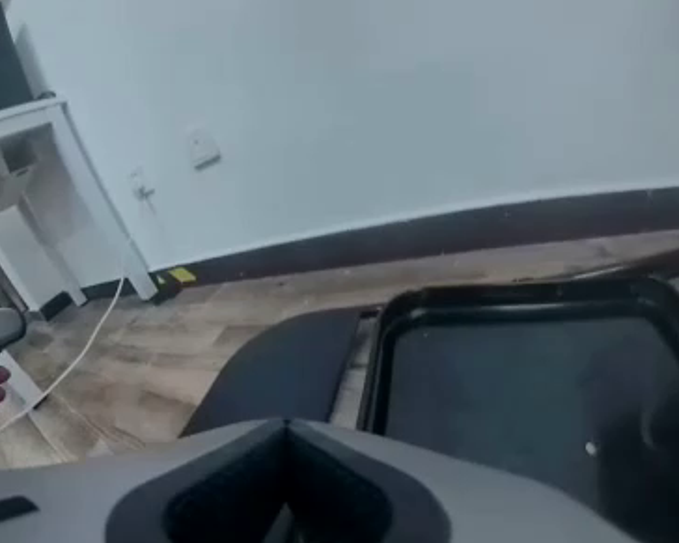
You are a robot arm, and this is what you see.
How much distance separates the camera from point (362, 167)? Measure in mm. 527 mm.
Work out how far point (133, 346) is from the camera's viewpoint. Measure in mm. 602 mm.
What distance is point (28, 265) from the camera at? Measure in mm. 1036 mm.
